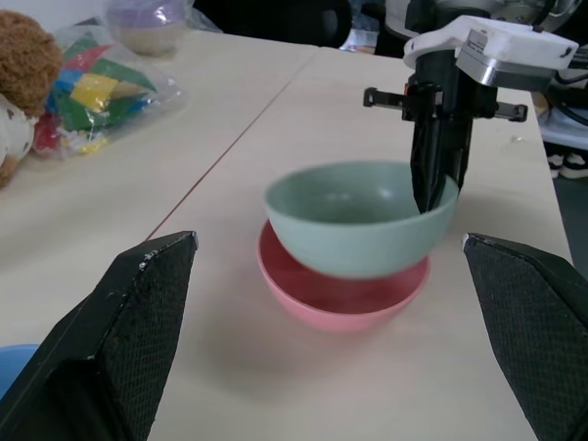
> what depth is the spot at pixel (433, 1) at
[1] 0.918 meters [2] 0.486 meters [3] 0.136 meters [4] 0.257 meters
[4] 0.257 meters
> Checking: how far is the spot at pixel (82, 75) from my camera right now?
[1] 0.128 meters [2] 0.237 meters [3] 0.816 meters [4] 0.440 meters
[4] 0.440 meters
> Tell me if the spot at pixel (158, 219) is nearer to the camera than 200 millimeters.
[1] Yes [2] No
[2] No
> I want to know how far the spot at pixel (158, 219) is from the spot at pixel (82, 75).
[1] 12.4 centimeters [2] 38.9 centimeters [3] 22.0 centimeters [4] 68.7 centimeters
[3] 22.0 centimeters
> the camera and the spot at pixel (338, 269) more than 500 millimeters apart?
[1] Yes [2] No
[2] No
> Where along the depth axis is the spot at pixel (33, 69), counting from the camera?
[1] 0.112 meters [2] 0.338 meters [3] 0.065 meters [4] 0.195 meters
[2] 0.338 meters
